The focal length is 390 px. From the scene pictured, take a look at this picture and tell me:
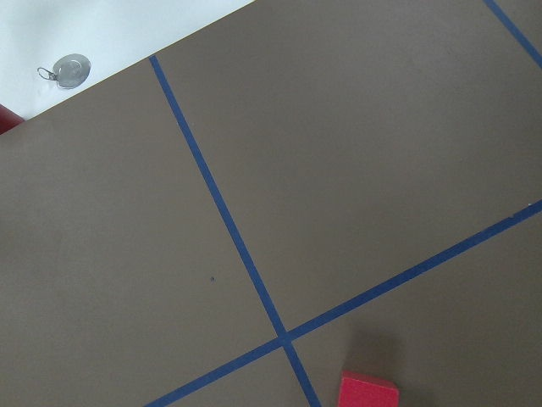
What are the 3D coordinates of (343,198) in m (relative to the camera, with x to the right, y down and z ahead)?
(0.082, -0.007, 0.443)

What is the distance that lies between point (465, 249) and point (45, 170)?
51.4 centimetres

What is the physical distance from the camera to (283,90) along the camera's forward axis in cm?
48.9

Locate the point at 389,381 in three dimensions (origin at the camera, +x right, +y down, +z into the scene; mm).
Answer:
(115, 171, 379)

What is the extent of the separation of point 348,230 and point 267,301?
11.8 centimetres

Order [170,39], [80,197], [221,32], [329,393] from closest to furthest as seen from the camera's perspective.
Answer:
[329,393] → [80,197] → [221,32] → [170,39]

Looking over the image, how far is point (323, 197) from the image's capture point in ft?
1.47

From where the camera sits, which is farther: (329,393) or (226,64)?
(226,64)

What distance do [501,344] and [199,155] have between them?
0.38 m

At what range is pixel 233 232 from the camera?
0.45 metres

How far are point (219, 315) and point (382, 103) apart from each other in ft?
1.01

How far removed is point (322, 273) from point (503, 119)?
0.876 ft

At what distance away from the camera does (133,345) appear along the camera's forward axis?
0.43 m

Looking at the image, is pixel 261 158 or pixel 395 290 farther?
pixel 261 158

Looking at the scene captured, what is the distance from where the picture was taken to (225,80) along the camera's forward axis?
50.4 centimetres

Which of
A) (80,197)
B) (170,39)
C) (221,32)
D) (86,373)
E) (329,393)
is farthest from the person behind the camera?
(170,39)

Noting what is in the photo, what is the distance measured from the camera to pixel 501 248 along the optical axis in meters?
0.41

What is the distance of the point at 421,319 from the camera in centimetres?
40.0

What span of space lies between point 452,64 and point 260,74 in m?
0.23

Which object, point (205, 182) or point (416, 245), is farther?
point (205, 182)

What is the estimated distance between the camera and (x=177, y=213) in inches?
18.41

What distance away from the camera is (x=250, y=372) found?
1.349 feet

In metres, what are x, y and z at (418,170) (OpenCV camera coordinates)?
(0.165, -0.038, 0.439)
